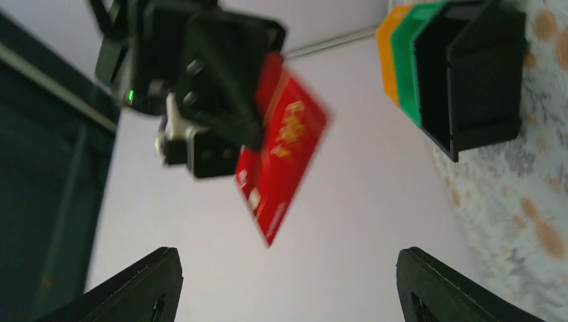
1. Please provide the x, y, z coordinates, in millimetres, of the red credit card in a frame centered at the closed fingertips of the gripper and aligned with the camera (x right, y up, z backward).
(-9, 30, -47)
